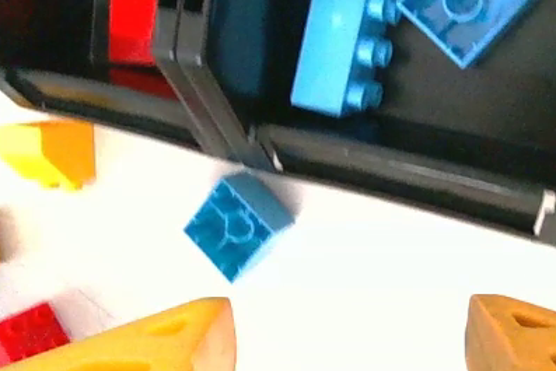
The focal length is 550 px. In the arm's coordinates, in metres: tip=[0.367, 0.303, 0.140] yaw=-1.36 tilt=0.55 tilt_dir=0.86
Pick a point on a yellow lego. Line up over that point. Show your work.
Yellow lego: pixel (52, 153)
Going straight down, the gripper lands at: (444, 220)
Offset right in the picture ≈ -0.181 m
Offset up in the picture ≈ 0.017 m
Picture right, in the arm's axes = (cos(yaw), sin(yaw)) = (cos(-1.36), sin(-1.36)) = (0.209, -0.978)
Picture up, in the arm's axes = (-sin(yaw), cos(yaw)) = (0.978, 0.209)
Move = offset right × picture right + offset up × picture up = -0.181 × (0.209, -0.978) + 0.017 × (0.978, 0.209) = (-0.021, 0.181) m
Goal = tip + move = (0.367, 0.303) + (-0.021, 0.181) = (0.346, 0.484) m
Length of the move = √((-0.021)² + 0.181²) = 0.182 m
Lined up to begin with (within 0.02 m)? 0.182 ≥ 0.02, so no
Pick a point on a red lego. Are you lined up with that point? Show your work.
Red lego: pixel (30, 333)
Going straight down, the gripper lands at: (444, 220)
Offset right in the picture ≈ -0.214 m
Offset up in the picture ≈ -0.076 m
Picture right, in the arm's axes = (cos(yaw), sin(yaw)) = (cos(-1.36), sin(-1.36)) = (0.209, -0.978)
Picture up, in the arm's axes = (-sin(yaw), cos(yaw)) = (0.978, 0.209)
Move = offset right × picture right + offset up × picture up = -0.214 × (0.209, -0.978) + (-0.076) × (0.978, 0.209) = (-0.119, 0.193) m
Goal = tip + move = (0.367, 0.303) + (-0.119, 0.193) = (0.248, 0.496) m
Length of the move = √((-0.119)² + 0.193²) = 0.227 m
Lined up (within 0.02 m)? 0.227 ≥ 0.02, so no
